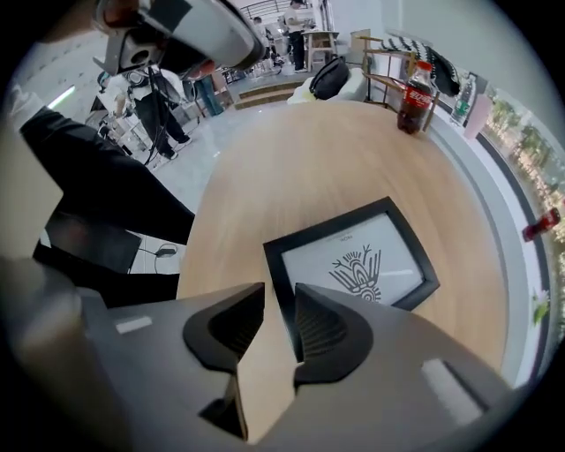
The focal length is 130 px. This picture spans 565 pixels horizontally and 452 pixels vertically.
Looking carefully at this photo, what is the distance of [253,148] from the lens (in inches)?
9.91

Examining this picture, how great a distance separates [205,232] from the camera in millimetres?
180

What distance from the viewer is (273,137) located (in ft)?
0.849

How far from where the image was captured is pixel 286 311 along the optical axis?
0.110 m

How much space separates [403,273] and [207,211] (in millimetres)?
265

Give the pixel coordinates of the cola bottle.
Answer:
(413, 87)

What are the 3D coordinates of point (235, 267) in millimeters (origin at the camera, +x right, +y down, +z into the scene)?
(-54, 51, 148)

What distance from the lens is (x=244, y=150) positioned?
0.840ft

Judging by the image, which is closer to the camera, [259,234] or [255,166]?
[259,234]

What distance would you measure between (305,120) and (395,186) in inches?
10.01

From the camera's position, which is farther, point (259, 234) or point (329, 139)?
point (329, 139)

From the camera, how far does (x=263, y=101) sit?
1.757 metres

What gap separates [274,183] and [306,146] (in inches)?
3.98

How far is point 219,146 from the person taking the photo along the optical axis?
135.5cm

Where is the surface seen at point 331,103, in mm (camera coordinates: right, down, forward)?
(150, -363, 306)

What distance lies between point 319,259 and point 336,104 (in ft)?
1.452

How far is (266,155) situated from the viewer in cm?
23.1

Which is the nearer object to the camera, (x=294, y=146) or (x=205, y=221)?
(x=205, y=221)
